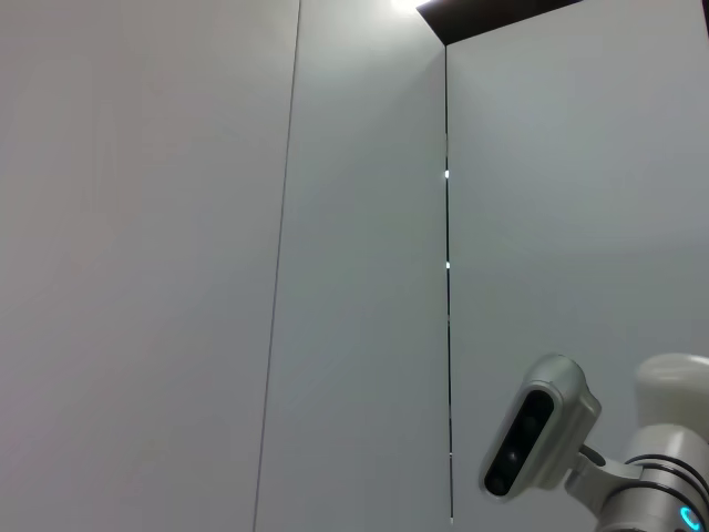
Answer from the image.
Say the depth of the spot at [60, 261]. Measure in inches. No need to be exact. About 19 inches
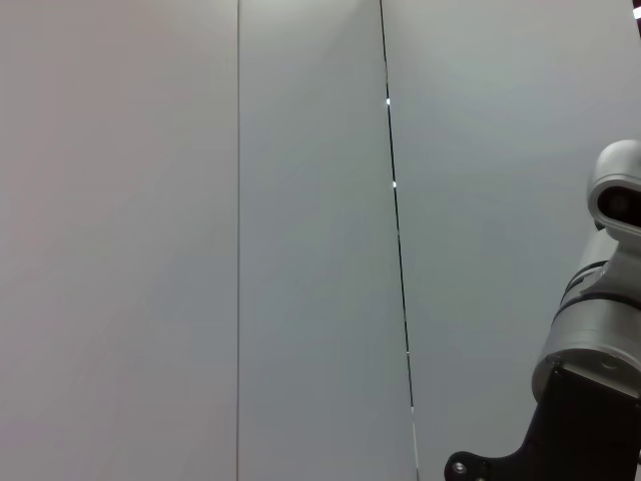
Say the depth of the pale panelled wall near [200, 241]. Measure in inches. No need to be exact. About 24 inches
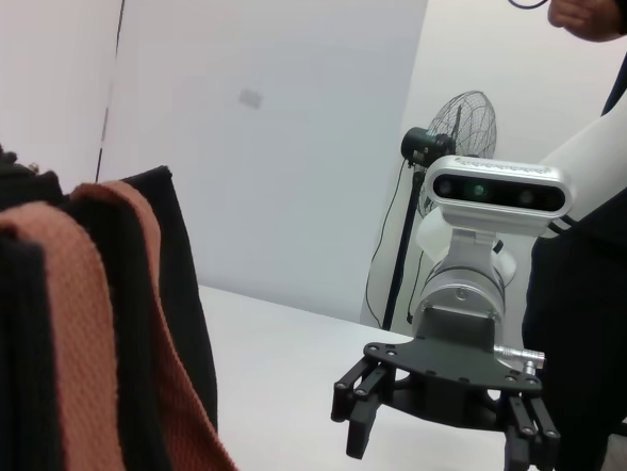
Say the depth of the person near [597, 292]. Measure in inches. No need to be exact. About 39 inches
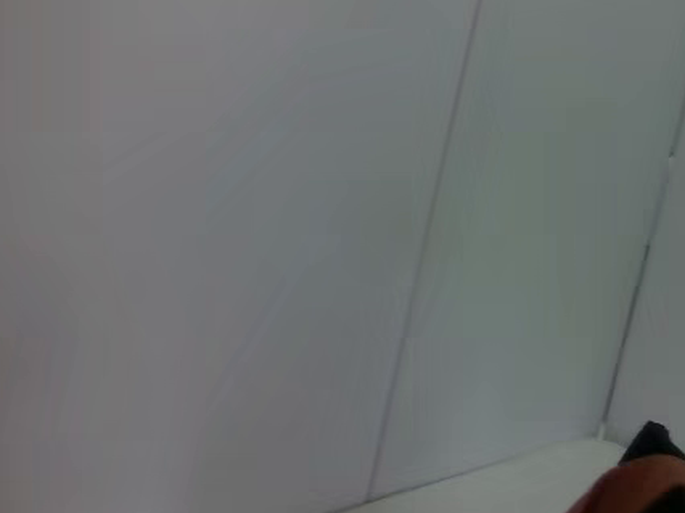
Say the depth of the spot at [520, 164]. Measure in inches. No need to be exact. About 31 inches
